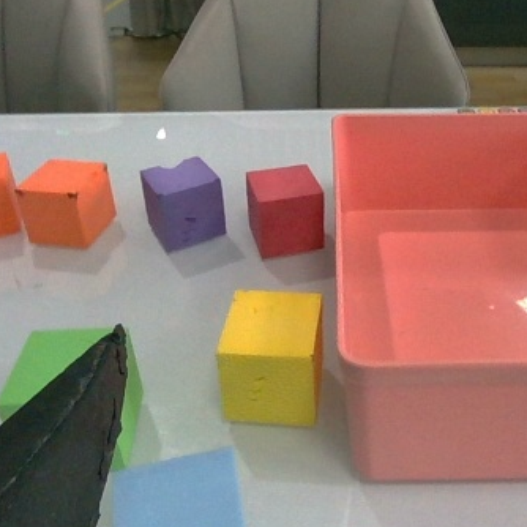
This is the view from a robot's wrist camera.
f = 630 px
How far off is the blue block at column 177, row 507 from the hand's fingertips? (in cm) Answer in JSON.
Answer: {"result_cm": 23.4}
